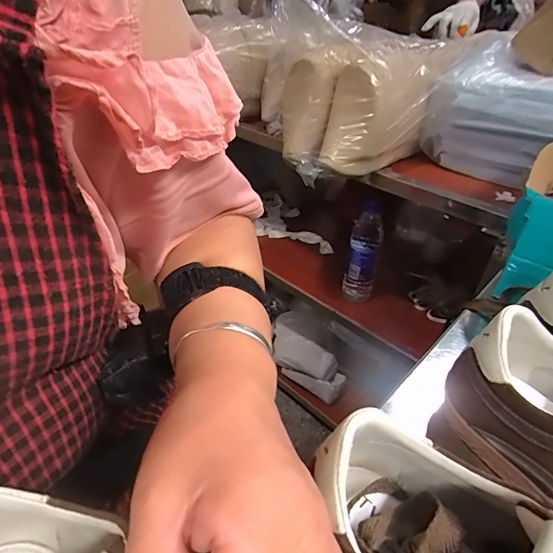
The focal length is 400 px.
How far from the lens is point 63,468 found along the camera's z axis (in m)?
0.214

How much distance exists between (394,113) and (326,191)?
672 mm

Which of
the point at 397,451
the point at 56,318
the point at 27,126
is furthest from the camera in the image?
the point at 397,451

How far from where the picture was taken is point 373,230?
800 mm

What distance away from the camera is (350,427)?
0.577ft

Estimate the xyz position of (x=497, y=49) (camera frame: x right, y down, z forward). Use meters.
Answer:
(0.368, -0.377, 0.671)

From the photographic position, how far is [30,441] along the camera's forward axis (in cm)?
19.7

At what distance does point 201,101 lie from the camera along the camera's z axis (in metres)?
0.208

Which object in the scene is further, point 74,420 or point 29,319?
point 74,420

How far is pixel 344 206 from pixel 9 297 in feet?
3.723

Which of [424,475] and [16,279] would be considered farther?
[424,475]

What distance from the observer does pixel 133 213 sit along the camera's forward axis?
232mm

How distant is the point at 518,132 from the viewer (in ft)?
1.853

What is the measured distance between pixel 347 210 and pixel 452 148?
55.8 cm

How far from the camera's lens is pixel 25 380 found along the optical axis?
0.179m

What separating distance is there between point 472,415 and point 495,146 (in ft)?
1.618

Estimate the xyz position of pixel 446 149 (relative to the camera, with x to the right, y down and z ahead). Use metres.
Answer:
(0.285, -0.213, 0.679)

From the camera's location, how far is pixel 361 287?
0.878 m

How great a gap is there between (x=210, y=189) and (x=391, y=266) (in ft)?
2.729

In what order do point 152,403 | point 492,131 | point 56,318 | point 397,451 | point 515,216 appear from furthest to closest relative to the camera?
point 492,131 > point 515,216 > point 152,403 > point 397,451 > point 56,318

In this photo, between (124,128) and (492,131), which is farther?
(492,131)

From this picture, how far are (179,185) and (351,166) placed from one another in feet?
1.429

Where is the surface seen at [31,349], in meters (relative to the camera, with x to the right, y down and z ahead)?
(-0.102, 0.030, 0.168)
